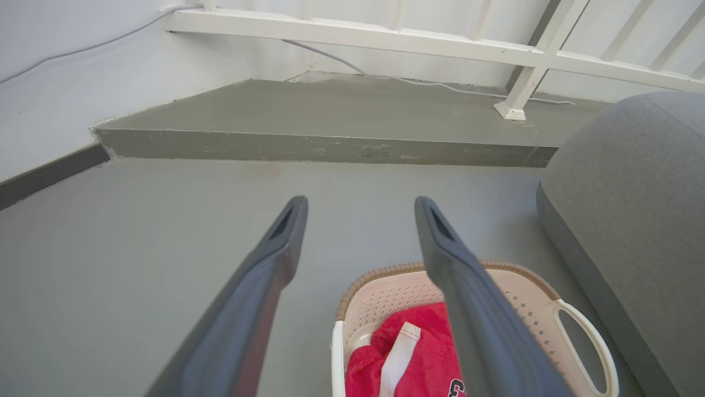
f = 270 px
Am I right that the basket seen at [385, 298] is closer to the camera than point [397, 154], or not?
yes

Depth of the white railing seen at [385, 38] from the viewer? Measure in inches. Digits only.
23.2

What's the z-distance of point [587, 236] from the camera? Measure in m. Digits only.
0.429

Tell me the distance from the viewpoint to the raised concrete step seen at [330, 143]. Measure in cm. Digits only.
61.6

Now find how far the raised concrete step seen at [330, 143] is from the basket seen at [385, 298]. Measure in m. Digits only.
0.366

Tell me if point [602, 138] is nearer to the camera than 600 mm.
yes

